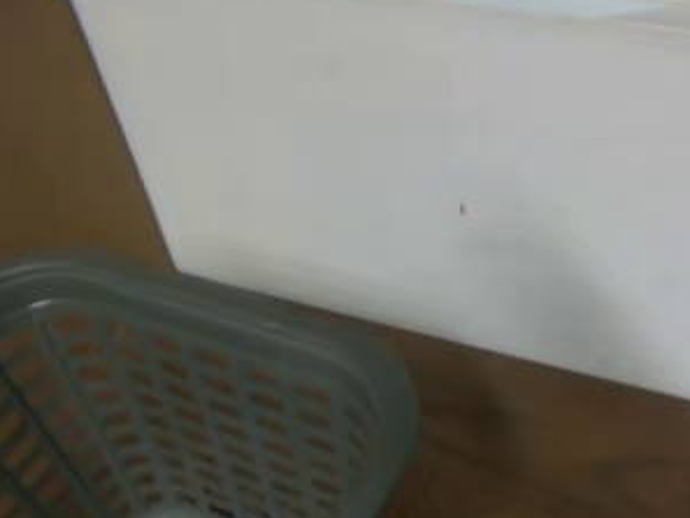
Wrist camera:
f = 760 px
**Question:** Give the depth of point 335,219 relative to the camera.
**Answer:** Around 28.8 inches.

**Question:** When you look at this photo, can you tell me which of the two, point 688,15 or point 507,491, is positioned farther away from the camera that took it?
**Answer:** Point 507,491.

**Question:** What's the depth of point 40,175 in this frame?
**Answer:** Around 27.2 inches.

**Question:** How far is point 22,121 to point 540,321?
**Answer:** Around 18.8 inches.

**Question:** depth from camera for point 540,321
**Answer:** Around 27.4 inches.

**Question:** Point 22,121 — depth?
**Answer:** Around 26.1 inches.

